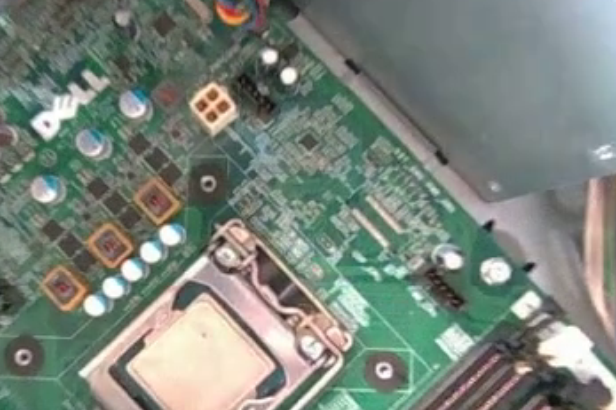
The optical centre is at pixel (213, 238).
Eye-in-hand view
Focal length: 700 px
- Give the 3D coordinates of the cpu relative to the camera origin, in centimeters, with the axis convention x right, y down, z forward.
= (-0.5, 3.7, 20.2)
